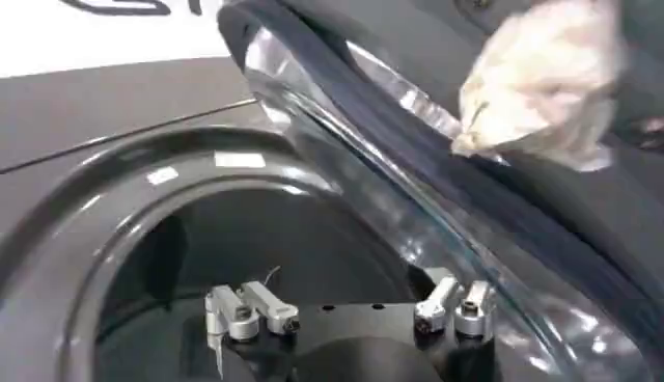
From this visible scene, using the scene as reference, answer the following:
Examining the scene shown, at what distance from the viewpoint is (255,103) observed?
686 mm

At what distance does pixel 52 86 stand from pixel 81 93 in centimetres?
3.2

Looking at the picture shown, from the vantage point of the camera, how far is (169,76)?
24.03 inches

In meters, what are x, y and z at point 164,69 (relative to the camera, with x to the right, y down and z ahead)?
(-0.305, -0.229, 0.616)

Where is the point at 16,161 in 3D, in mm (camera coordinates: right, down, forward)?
(-343, -37, 368)

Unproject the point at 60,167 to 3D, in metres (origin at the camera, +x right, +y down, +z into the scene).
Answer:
(-0.310, -0.032, 0.386)

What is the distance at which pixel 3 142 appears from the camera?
0.38 metres

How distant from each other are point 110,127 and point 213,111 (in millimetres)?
174

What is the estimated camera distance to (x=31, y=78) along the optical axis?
45.5cm

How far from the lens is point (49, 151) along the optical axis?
1.300 ft

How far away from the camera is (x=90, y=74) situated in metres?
0.52

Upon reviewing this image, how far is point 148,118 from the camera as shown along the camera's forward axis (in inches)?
20.20

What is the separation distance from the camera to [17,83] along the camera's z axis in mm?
440

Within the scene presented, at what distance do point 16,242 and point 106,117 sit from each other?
0.759ft

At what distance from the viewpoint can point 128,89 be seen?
21.05 inches
